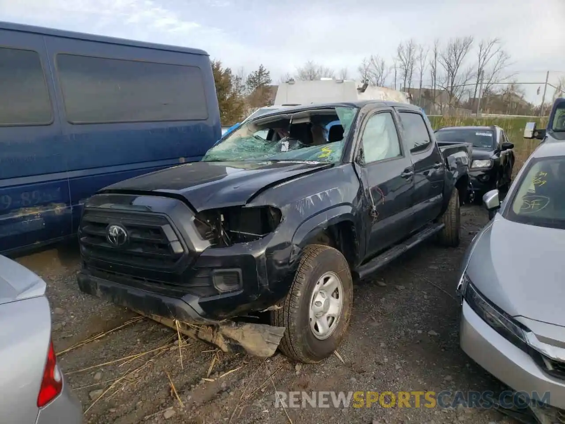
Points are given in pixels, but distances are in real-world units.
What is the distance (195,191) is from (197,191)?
2cm

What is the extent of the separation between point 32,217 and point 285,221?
311 centimetres

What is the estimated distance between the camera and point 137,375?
302 cm

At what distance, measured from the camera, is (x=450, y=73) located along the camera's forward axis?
1441 inches

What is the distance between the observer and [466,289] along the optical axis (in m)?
2.81

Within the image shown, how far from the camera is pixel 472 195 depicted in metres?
8.68

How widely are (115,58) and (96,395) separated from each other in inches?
155

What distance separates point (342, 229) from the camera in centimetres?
338

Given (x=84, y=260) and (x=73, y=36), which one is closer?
(x=84, y=260)

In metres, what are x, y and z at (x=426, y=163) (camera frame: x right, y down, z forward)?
(1.60, -0.54, 4.65)

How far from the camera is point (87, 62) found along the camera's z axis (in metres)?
4.86

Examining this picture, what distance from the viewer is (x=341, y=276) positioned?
10.4ft

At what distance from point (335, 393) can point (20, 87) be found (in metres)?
4.25

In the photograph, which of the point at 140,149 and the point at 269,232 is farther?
the point at 140,149

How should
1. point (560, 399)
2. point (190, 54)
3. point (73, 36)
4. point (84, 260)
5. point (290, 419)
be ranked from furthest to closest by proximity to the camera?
point (190, 54) → point (73, 36) → point (84, 260) → point (290, 419) → point (560, 399)

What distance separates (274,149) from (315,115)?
0.57 meters

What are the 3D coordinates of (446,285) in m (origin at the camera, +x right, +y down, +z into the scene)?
(1.78, 0.79, 4.53)

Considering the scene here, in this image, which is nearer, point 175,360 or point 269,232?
point 269,232

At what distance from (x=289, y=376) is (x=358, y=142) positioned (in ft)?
6.53

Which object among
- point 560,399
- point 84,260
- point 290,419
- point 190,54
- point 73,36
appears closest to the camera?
point 560,399

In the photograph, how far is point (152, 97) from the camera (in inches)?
215

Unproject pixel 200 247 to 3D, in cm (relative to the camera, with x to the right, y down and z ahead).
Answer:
(-51, 22, 259)

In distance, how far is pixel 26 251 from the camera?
453 cm
